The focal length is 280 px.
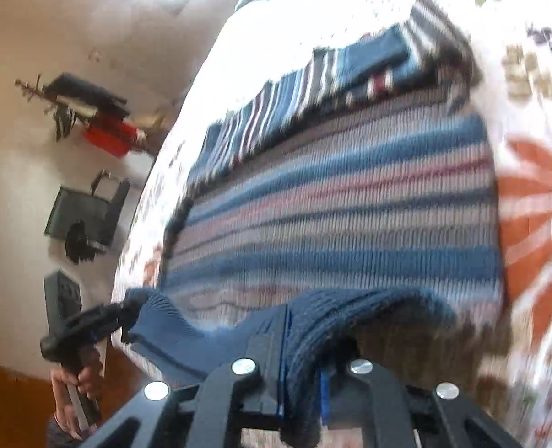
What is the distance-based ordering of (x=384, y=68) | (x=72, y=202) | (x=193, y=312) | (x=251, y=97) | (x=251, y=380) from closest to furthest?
(x=251, y=380)
(x=384, y=68)
(x=193, y=312)
(x=251, y=97)
(x=72, y=202)

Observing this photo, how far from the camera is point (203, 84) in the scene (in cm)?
93.4

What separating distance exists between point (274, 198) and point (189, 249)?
18.3 centimetres

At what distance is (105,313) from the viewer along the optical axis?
1.036 feet

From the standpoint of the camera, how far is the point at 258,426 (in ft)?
0.212

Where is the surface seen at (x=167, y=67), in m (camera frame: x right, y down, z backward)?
(-1.046, -1.477, -2.214)

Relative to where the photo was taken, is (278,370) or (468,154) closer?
(278,370)

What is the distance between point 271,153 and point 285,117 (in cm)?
5.2

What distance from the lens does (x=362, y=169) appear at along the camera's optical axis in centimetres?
23.0

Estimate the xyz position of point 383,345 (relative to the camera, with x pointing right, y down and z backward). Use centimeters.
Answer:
(7.4, 8.4, -17.1)

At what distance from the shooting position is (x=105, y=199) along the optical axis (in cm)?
200.8

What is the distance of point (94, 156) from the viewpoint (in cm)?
198.4

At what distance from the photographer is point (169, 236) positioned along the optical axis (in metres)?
0.473

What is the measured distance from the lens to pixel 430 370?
0.141m

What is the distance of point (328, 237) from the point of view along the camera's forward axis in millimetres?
232

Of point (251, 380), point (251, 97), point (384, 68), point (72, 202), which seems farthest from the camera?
point (72, 202)

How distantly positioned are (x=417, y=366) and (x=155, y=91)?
10.119ft

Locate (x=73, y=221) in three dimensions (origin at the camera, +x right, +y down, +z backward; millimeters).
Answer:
(-1600, -52, -1794)

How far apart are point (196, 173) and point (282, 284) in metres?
0.330

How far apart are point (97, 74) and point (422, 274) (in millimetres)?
2980

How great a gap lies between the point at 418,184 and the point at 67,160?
2.531m

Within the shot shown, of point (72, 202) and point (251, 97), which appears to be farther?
point (72, 202)

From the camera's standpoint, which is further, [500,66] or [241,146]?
[241,146]
